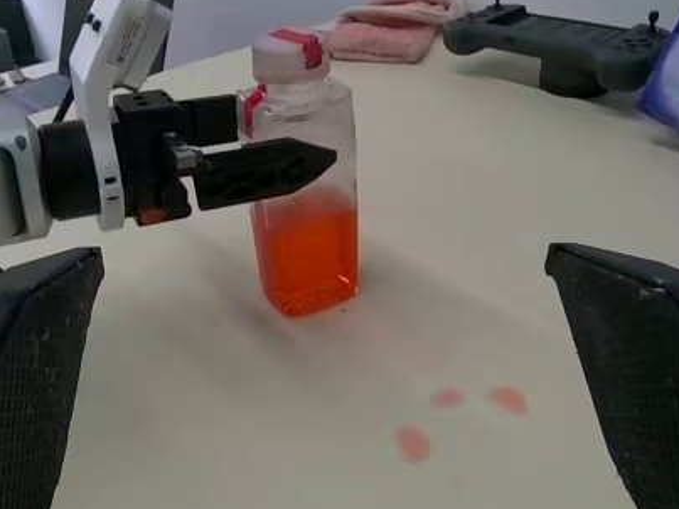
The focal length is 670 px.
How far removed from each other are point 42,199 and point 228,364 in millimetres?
136

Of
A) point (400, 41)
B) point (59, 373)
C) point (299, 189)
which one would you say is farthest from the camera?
point (400, 41)

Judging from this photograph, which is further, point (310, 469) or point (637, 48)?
point (637, 48)

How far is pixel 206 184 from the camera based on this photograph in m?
0.32

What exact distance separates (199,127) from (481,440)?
21.2 cm

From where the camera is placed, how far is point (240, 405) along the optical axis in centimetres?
34.7

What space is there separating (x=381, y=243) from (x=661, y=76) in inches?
10.70

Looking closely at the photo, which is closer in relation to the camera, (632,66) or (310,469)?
(310,469)

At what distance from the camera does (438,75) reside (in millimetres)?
749

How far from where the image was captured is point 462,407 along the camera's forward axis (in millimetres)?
347

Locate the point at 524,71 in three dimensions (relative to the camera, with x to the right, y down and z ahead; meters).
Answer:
(0.201, -0.200, 0.737)

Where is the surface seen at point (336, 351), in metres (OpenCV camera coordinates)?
(-0.003, 0.054, 0.382)

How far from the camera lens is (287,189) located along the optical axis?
35.8 centimetres

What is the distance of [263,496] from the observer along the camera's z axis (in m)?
0.30

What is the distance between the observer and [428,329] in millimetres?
397

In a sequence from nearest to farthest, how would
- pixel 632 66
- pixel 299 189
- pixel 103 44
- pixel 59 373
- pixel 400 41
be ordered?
pixel 59 373 → pixel 103 44 → pixel 299 189 → pixel 632 66 → pixel 400 41

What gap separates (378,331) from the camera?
1.298 ft

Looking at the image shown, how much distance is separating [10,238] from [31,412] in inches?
10.61

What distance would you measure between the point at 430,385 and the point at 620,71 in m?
0.38

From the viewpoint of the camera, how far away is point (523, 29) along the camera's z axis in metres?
0.69

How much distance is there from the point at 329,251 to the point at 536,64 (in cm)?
45.5

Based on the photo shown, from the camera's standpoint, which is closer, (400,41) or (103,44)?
(103,44)

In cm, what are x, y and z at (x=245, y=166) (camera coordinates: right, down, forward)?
(-4.8, -4.5, 33.0)
